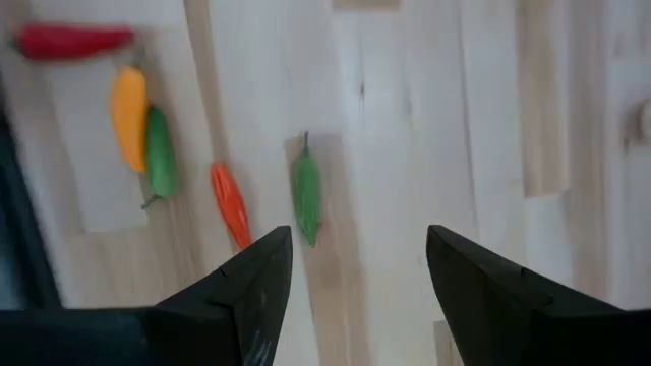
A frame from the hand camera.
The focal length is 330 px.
Operator: Please indicate whether the red chili at (71, 41) is to the left or right of the robot's gripper in the image.
Robot: left
Operator: Is the yellow chili at (129, 104) down or up from the red chili at (71, 41), going by the image?
Robot: down
Operator: Which way does the yellow chili at (129, 104) need to move, left or right, to be horizontally centred in the photo?
Robot: right
